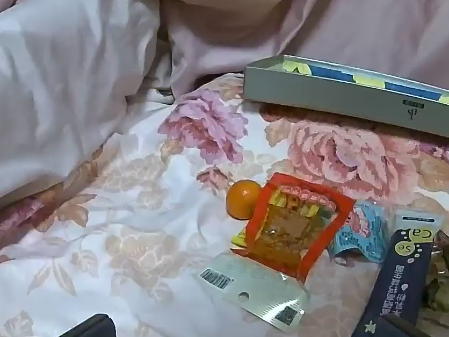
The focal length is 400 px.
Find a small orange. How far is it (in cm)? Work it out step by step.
Pixel: (241, 198)
Opposite edges: (235, 218), (248, 179)
Apparent size = √((248 − 235)² + (218 − 179)²) = 41 px
Physical size ≈ 3.6 cm
Depth = focal length × physical size / apparent size = 400 × 3.6 / 41 = 35.1 cm
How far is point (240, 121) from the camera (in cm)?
44.4
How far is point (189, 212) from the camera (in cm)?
33.5
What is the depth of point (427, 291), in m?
0.270
